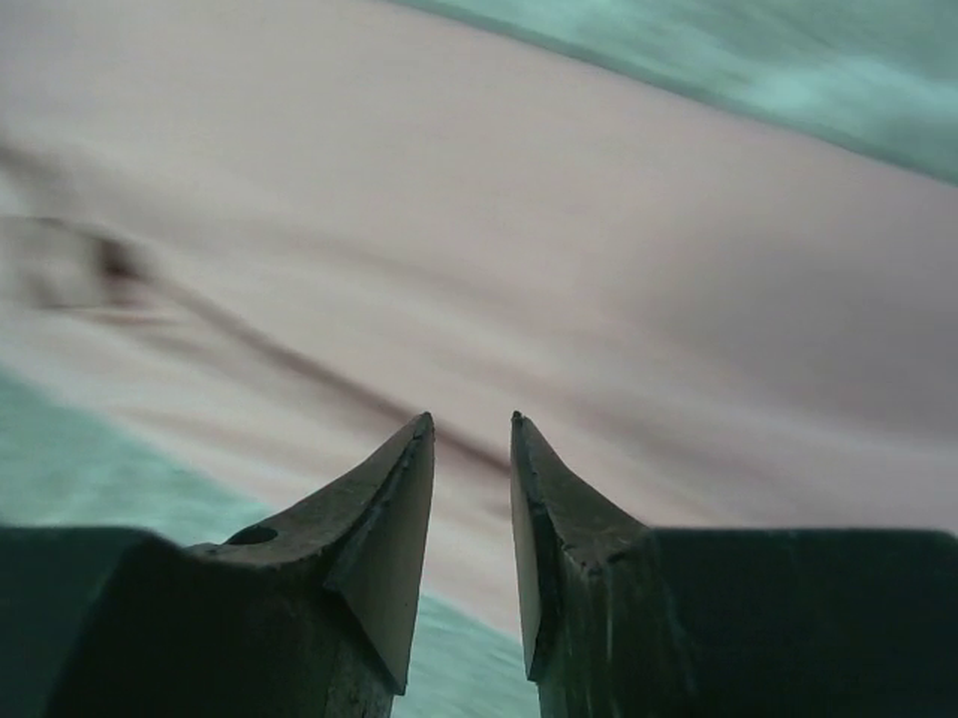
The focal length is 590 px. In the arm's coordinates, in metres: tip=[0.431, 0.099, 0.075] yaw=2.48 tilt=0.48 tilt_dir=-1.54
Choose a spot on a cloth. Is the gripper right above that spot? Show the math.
Cloth: pixel (599, 255)
Going straight down, the gripper lands at: (536, 324)
Error right in the picture ~ 0.019 m
Error up in the picture ~ 0.028 m
Picture right, in the arm's axes = (cos(yaw), sin(yaw)) = (cos(2.48), sin(2.48)) = (-0.789, 0.614)
Picture up, in the arm's axes = (-sin(yaw), cos(yaw)) = (-0.614, -0.789)
Move = error right * picture right + error up * picture up = 0.019 * (-0.789, 0.614) + 0.028 * (-0.614, -0.789) = (-0.032, -0.010) m
Target = tip + move = (0.431, 0.099) + (-0.032, -0.010) = (0.399, 0.089) m
Length of the move = sqrt((-0.032)**2 + (-0.010)**2) = 0.034 m
Lined up (within 0.02 m)? 0.034 >= 0.02, so no
